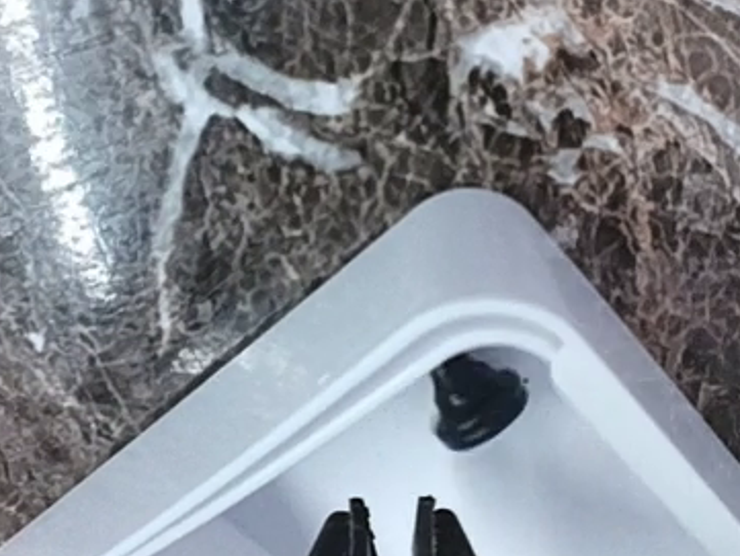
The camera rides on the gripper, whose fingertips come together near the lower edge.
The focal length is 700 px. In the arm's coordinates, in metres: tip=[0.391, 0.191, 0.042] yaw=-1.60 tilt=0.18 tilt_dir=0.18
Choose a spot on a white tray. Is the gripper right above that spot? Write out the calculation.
White tray: pixel (628, 544)
Going straight down, the gripper lands at: (396, 448)
Gap right in the picture ≈ 0.045 m
Gap up in the picture ≈ -0.025 m
Picture right, in the arm's axes = (cos(yaw), sin(yaw)) = (cos(-1.60), sin(-1.60)) = (-0.029, -1.000)
Picture up, in the arm's axes = (-sin(yaw), cos(yaw)) = (1.000, -0.029)
Move = gap right × picture right + gap up × picture up = 0.045 × (-0.029, -1.000) + (-0.025) × (1.000, -0.029) = (-0.026, -0.044) m
New position = tip + move = (0.391, 0.191) + (-0.026, -0.044) = (0.365, 0.147) m
Length of the move = √((-0.026)² + (-0.044)²) = 0.051 m
Lined up (within 0.02 m)? 0.051 ≥ 0.02, so no
